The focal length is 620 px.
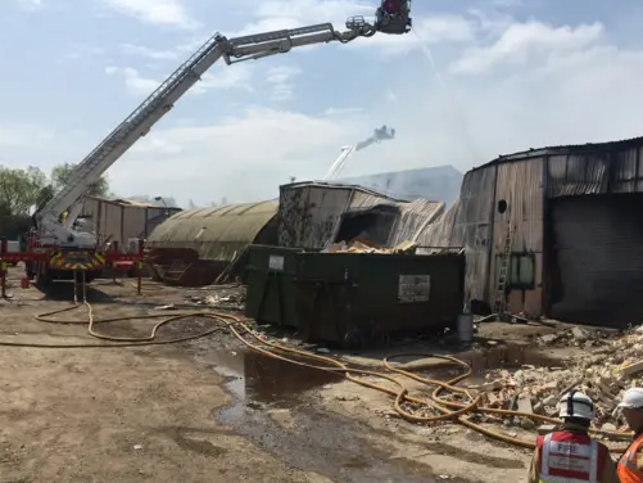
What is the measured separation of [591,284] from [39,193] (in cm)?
5457

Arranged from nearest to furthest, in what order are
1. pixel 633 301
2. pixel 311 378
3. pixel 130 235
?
pixel 311 378 → pixel 633 301 → pixel 130 235

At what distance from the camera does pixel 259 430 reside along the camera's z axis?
6.79 metres

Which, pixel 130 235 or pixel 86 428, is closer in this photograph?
pixel 86 428

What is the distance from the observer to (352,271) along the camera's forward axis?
11.4 m

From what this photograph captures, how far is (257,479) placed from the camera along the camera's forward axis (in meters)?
5.31

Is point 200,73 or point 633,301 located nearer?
point 633,301

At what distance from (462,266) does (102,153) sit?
12551mm

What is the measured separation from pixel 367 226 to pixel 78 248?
10118 mm

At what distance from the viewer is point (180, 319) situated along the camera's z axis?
48.6 ft

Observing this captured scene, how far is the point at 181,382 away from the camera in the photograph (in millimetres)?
8950

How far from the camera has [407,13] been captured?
22.4 meters

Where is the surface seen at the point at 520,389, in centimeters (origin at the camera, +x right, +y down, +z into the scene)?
(245, 183, 759)

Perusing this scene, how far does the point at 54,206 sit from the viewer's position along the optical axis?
20308 millimetres

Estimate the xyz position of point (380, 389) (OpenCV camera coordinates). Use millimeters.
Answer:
(793, 1984, 8350)

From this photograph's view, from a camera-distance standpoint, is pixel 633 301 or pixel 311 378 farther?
pixel 633 301

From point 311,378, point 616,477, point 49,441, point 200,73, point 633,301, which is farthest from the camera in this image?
point 200,73

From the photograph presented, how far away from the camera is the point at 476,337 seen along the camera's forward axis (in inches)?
521

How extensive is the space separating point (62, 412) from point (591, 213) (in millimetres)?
12735

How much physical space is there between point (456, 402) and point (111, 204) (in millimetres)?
33110

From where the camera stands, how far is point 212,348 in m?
11.9

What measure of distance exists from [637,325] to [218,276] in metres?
17.1

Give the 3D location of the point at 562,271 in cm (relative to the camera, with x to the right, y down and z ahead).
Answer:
(621, 78, 1578)
